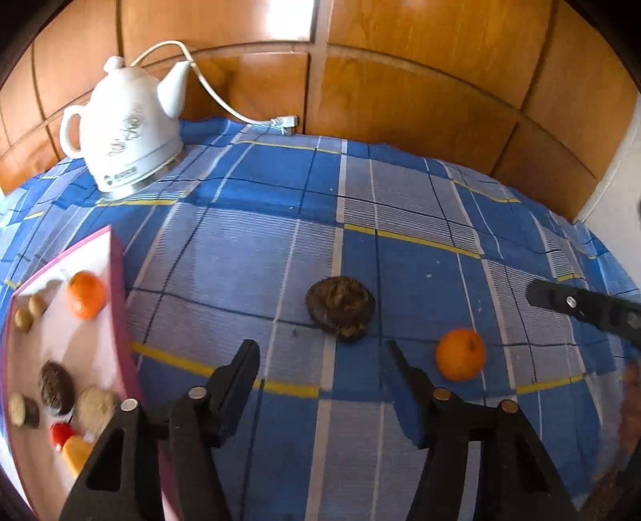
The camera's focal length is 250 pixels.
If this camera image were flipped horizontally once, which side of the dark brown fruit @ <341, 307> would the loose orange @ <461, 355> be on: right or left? Left
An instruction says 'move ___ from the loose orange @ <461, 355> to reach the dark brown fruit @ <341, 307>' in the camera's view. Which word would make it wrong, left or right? Right
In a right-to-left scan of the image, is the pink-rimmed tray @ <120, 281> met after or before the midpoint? After
